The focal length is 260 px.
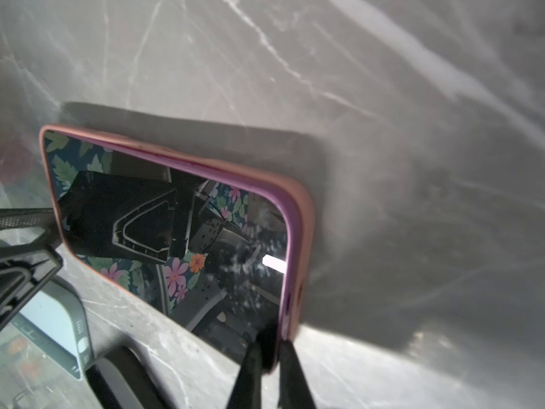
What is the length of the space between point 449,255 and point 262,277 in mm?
58

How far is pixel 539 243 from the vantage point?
0.215 feet

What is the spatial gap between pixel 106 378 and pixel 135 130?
0.639 ft

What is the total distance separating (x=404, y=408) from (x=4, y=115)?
26.8 cm

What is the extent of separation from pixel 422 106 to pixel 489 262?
43mm

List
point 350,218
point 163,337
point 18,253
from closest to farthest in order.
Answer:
point 350,218, point 18,253, point 163,337

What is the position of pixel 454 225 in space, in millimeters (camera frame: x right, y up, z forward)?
(50, -5, 73)

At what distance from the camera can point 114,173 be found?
0.12 m

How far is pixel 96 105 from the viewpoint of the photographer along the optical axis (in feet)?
0.41

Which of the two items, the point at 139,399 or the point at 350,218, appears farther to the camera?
the point at 139,399

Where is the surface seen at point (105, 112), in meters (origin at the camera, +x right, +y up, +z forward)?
(-0.081, 0.042, 0.123)

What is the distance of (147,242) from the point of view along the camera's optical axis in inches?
4.62

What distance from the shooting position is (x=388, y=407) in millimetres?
97

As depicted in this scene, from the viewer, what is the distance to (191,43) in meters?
0.09

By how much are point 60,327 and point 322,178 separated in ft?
0.84

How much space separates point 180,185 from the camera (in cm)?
10.2

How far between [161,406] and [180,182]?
150 millimetres

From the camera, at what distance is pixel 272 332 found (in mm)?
96

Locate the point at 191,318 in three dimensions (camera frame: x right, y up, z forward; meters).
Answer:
(-0.037, -0.048, 0.116)

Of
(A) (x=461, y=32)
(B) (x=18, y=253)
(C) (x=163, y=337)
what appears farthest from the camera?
(C) (x=163, y=337)

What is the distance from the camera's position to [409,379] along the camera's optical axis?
90mm

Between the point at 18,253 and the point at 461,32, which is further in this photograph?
the point at 18,253
